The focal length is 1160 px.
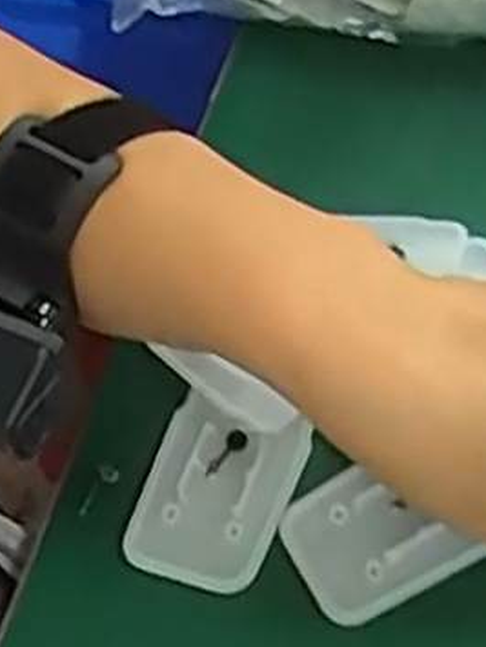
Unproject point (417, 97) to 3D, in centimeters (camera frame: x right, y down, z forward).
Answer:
(7.0, -9.1, 45.7)

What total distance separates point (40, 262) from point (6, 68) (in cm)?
5.9

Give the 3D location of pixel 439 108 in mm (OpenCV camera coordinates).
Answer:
(78, -86, 454)

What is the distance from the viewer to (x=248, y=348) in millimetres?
308

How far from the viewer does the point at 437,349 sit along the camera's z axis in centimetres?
28.9

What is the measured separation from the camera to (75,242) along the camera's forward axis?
12.70 inches

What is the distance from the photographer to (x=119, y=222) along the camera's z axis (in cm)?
31.6

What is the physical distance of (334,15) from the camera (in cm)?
44.7

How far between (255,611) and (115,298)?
0.101 metres

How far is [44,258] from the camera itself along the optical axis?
12.84 inches

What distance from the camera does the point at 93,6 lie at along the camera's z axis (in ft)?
1.624

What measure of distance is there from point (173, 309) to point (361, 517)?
0.089 m

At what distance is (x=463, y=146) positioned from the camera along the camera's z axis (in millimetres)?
455

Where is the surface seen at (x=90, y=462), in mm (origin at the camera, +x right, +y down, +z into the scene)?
(-47, 42, 373)

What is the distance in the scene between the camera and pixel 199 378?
0.384 meters
